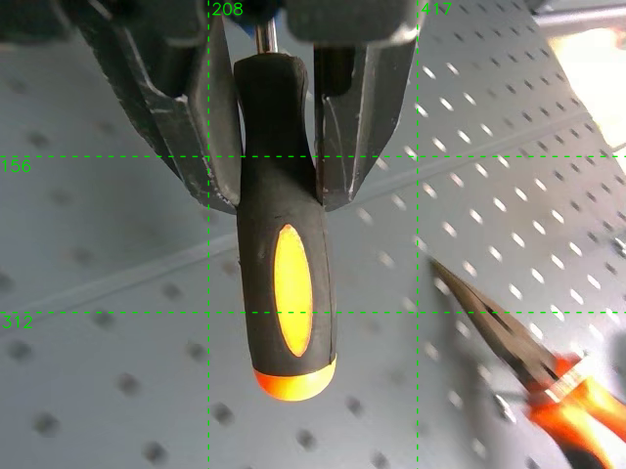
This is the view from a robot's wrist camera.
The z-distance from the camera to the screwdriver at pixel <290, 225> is nine centimetres.
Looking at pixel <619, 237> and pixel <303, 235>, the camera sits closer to pixel <303, 235>.
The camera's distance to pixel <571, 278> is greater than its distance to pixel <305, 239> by fifteen centimetres.
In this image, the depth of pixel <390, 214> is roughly twenty centimetres.
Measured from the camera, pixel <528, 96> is twenty-nine centimetres away.
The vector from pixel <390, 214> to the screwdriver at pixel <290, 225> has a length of twelve centimetres.
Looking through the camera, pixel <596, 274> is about twenty-five centimetres away.
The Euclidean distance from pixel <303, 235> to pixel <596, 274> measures twenty-five centimetres.
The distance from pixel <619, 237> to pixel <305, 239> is thirty centimetres.
